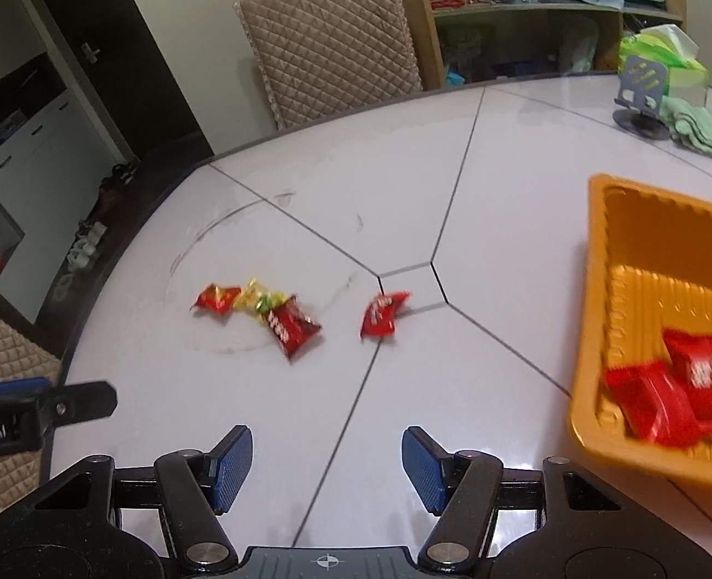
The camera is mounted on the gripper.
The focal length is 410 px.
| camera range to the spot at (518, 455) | 21.8 cm |
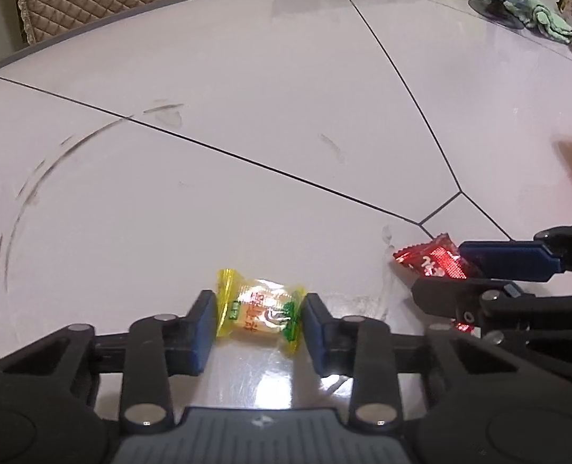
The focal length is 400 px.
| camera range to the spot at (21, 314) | 16.4 cm |
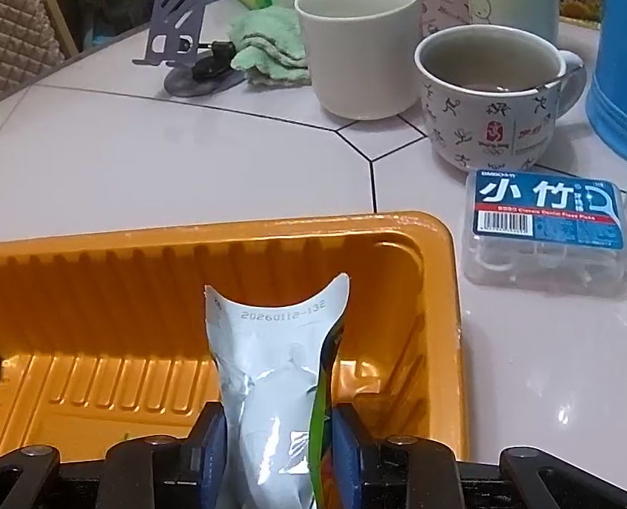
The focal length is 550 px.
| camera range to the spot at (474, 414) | 23.1 cm |
